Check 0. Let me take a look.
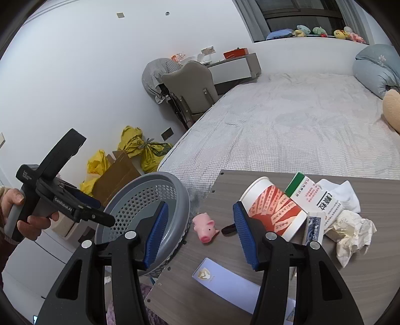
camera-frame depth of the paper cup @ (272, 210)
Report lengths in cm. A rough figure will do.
16 cm

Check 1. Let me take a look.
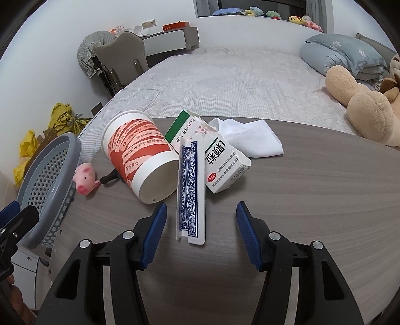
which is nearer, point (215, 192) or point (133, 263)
point (133, 263)

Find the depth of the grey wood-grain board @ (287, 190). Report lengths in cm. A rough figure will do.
14 cm

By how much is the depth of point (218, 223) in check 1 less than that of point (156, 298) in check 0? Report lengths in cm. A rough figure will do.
4 cm

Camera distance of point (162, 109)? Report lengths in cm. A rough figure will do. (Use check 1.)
45 cm

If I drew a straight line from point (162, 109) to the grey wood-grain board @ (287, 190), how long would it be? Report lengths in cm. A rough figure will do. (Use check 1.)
43 cm

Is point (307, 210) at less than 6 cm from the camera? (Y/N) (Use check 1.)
N

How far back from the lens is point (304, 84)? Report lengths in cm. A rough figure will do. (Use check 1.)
52 cm

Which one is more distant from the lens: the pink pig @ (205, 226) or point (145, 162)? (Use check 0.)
point (145, 162)

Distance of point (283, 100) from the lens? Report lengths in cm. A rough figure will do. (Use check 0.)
70 cm

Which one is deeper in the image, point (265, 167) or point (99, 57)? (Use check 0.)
point (99, 57)

